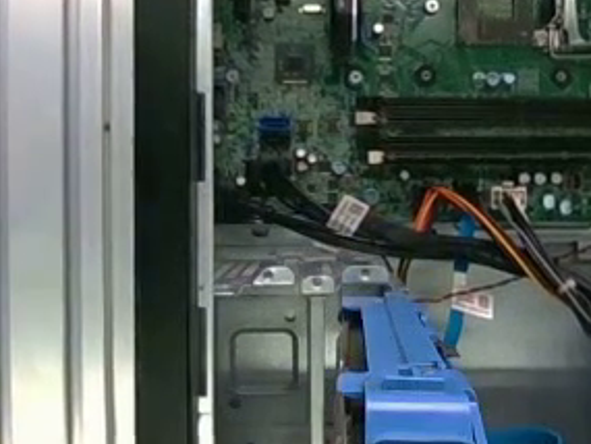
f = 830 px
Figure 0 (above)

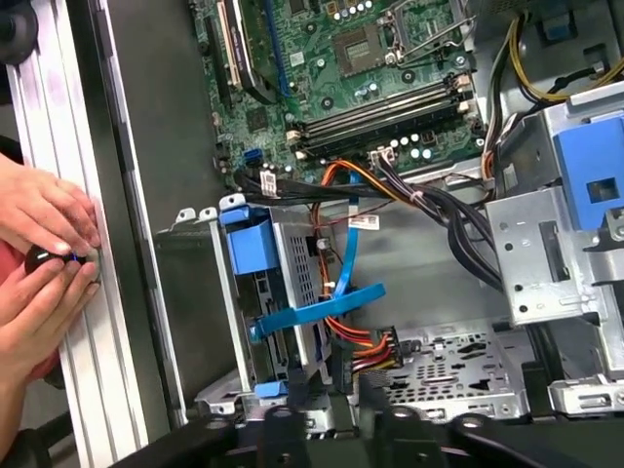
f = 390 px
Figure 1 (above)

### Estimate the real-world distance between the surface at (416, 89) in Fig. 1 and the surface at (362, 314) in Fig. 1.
8.3 inches.

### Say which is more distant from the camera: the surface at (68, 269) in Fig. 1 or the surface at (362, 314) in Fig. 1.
The surface at (68, 269) in Fig. 1.

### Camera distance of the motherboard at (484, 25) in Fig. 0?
17.3 inches.

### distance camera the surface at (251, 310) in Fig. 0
18.2 inches.

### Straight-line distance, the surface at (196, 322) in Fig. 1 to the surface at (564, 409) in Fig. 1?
9.4 inches.

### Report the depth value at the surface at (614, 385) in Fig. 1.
6.6 inches.

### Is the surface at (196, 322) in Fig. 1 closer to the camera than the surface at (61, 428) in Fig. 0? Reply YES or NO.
YES.

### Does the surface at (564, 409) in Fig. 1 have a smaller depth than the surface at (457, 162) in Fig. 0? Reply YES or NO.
YES.

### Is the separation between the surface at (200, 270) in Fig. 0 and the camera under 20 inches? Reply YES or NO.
YES.

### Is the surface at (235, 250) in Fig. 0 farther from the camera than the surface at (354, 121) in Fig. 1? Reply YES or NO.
YES.

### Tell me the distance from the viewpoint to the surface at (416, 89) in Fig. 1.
13.2 inches.

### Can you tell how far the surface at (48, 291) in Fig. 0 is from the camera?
18.5 inches.

